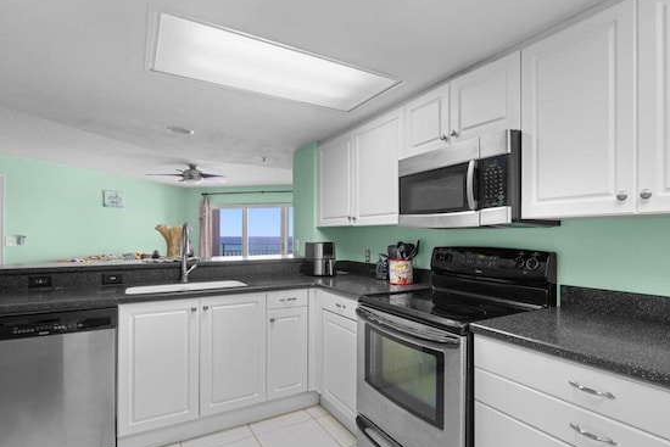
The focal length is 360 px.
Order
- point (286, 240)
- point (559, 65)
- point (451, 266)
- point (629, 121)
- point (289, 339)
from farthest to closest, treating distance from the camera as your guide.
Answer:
point (286, 240)
point (289, 339)
point (451, 266)
point (559, 65)
point (629, 121)

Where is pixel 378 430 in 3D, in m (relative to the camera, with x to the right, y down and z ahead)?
(0.23, 1.08, 1.85)

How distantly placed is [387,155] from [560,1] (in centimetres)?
125

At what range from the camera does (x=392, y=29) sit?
1.61 meters

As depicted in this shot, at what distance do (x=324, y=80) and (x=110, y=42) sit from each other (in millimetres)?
1095

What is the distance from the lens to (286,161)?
184 inches

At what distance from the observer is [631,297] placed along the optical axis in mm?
1454

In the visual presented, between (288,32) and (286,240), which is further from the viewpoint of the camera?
(286,240)

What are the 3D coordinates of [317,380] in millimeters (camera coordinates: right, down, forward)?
(-125, 1150, 2629)

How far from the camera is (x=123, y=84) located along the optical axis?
2226 mm

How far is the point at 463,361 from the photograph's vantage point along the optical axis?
1418mm

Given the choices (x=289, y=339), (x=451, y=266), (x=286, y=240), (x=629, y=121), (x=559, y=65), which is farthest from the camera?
(x=286, y=240)

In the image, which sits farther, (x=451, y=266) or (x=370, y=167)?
(x=370, y=167)

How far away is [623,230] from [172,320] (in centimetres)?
237

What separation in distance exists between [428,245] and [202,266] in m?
1.77

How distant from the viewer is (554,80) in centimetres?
147

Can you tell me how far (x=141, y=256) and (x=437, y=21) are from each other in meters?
5.57

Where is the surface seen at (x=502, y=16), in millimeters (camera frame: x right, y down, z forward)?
(688, -847, 1483)

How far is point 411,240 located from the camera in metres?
2.69

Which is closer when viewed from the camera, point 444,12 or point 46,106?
point 444,12

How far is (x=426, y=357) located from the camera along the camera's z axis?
5.16 ft

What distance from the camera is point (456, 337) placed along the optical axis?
4.71 feet

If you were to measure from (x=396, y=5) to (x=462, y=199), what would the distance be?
0.90 metres
